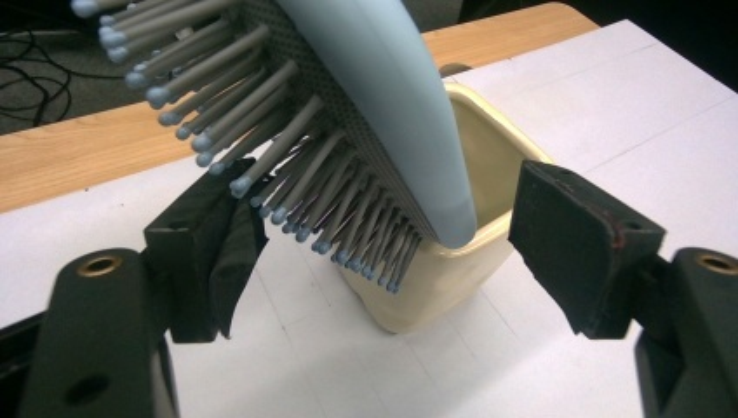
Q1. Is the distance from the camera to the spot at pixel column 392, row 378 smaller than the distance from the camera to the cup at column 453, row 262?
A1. No.

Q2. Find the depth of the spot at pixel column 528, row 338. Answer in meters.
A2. Maybe 0.232 meters.

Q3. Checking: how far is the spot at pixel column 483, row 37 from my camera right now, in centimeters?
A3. The spot at pixel column 483, row 37 sits about 45.0 centimeters away.

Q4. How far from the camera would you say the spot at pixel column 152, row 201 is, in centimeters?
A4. It's 25.9 centimeters away.

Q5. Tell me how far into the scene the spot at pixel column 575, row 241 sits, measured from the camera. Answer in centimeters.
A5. 8.4 centimeters.

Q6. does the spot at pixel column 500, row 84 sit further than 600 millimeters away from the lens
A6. No.

